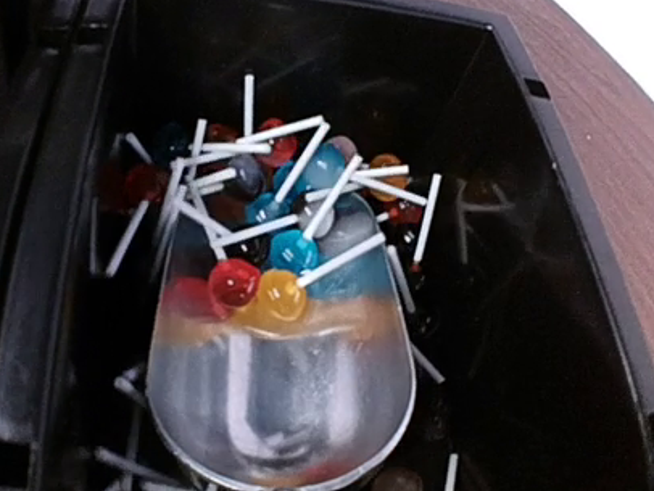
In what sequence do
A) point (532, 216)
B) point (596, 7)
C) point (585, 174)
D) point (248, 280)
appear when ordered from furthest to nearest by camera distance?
point (596, 7), point (585, 174), point (248, 280), point (532, 216)

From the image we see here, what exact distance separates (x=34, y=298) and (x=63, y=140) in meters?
0.032

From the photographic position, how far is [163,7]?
130 mm

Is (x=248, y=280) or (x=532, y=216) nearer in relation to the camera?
(x=532, y=216)

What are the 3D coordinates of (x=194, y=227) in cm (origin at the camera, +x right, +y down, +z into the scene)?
(-4.0, -0.5, 16.1)

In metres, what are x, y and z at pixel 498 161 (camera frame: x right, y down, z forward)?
(0.049, -0.024, 0.151)

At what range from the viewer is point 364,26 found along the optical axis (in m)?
0.146

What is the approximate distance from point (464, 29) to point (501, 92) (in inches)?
0.87

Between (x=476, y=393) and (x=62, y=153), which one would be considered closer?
(x=62, y=153)

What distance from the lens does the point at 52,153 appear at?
0.090 metres

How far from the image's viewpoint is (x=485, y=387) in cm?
15.2

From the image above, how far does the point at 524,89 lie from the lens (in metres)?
0.139

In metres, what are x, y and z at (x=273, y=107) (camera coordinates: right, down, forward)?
(-0.016, -0.043, 0.165)

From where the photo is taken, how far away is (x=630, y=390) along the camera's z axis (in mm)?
96

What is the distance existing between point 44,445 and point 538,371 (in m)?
0.111

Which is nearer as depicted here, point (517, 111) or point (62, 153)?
point (62, 153)

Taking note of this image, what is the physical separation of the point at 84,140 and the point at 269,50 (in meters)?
0.072

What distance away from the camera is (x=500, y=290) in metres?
0.149

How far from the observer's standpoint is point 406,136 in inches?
7.21

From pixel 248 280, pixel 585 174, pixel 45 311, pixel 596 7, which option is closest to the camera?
pixel 45 311

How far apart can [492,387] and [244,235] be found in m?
0.086

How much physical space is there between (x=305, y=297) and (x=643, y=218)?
0.282 meters

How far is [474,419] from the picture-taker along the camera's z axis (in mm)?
158
